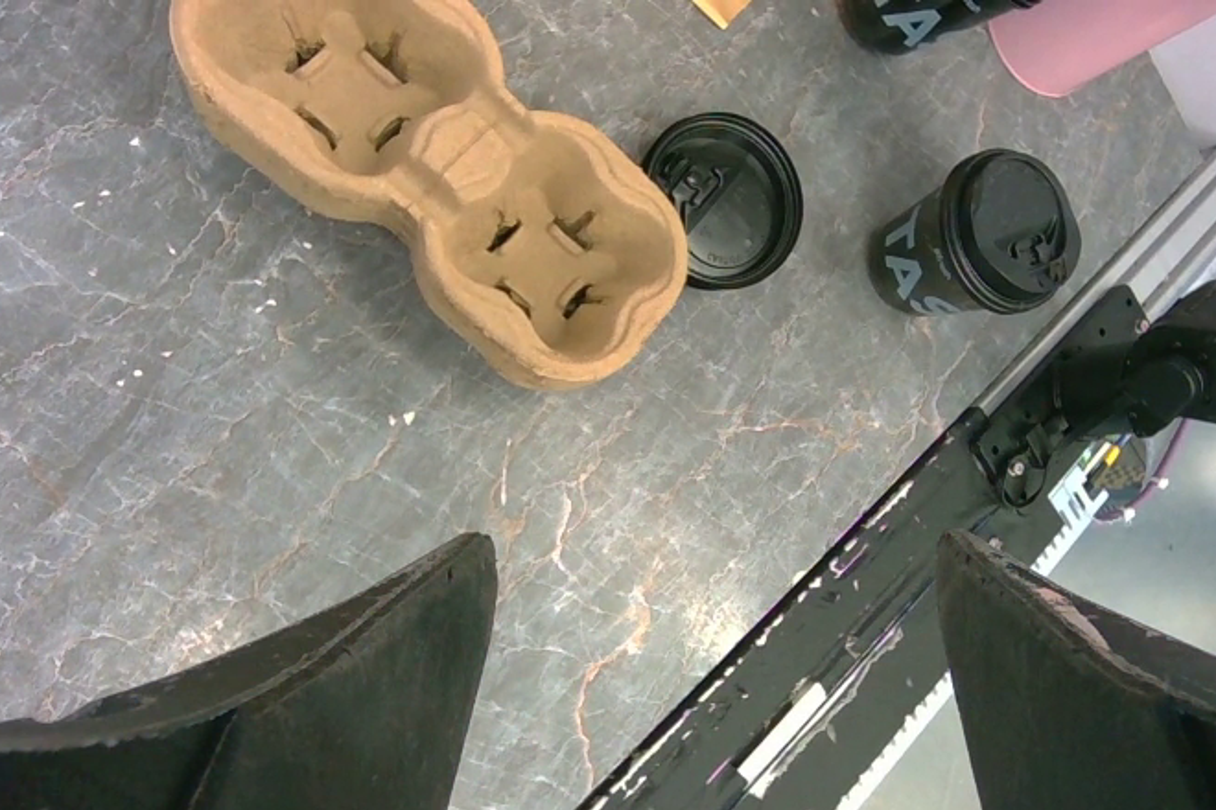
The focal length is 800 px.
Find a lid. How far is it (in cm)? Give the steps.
Position in the image: (717, 161)
Edge pixels: (699, 117), (762, 278)
Apparent size = √((762 - 699)² + (278 - 117)²) = 173 px
True size ≈ 9.1 cm
Depth = focal length × true size / apparent size = 800 × 9.1 / 173 = 42.1 cm
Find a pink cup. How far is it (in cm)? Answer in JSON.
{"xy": [1069, 37], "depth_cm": 53.3}
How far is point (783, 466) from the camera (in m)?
0.475
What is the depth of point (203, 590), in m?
0.346
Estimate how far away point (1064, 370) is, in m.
0.554
